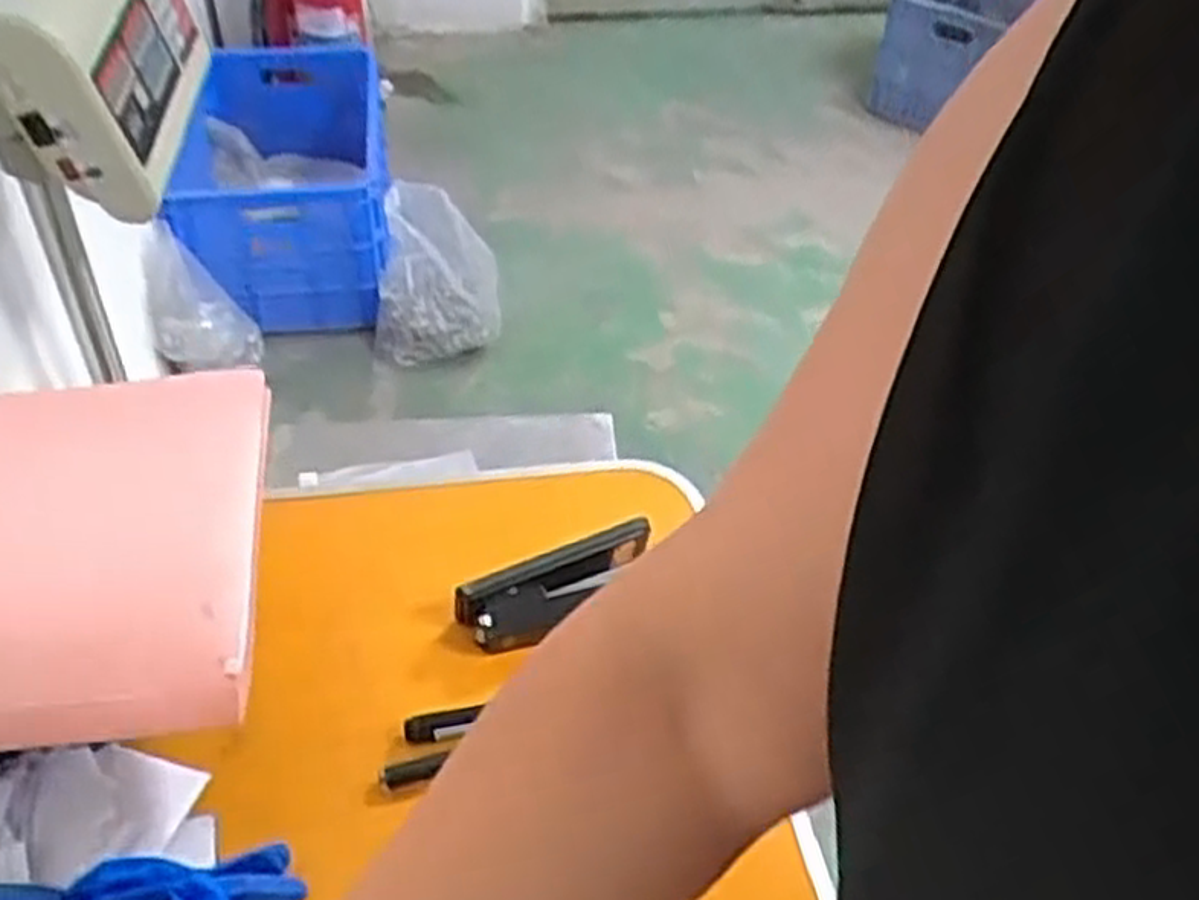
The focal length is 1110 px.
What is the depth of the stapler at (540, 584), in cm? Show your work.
Edge pixels: (454, 615), (649, 540)
Real size ≈ 12.6 cm
Apparent size = √((649 - 454)² + (615 - 540)²) = 209 px
Depth = focal length × real size / apparent size = 1110 × 12.6 / 209 = 66.9 cm
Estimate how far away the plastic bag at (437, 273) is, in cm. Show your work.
Edge pixels: (430, 183), (430, 363)
Real size ≈ 29.3 cm
Apparent size = 363 - 183 = 180 px
Depth = focal length × real size / apparent size = 1110 × 29.3 / 180 = 180.7 cm
